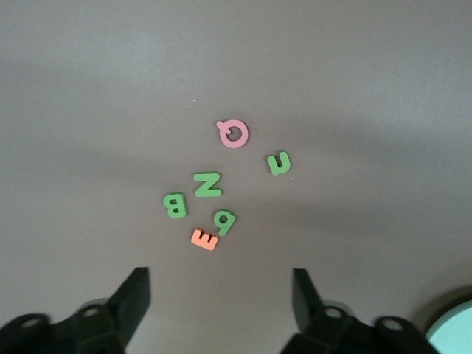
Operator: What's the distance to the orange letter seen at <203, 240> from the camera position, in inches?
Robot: Around 14.6 in.
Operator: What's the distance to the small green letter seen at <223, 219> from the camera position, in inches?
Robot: Around 14.5 in.
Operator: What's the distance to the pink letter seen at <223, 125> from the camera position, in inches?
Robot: Around 12.9 in.
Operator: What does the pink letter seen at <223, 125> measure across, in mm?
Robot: roughly 32 mm
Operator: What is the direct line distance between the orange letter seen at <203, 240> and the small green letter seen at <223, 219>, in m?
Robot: Roughly 0.038 m.
